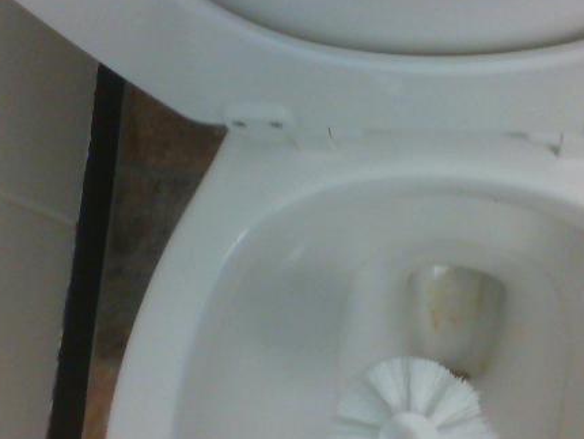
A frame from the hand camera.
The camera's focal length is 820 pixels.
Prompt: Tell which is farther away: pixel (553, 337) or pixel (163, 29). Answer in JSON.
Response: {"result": "pixel (553, 337)"}

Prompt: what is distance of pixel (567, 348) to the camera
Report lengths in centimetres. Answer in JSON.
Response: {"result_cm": 57.3}

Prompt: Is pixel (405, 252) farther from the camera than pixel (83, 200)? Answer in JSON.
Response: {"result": false}

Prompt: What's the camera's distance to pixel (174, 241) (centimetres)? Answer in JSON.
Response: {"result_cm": 46.7}

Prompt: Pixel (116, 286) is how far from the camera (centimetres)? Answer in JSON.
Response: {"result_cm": 85.2}

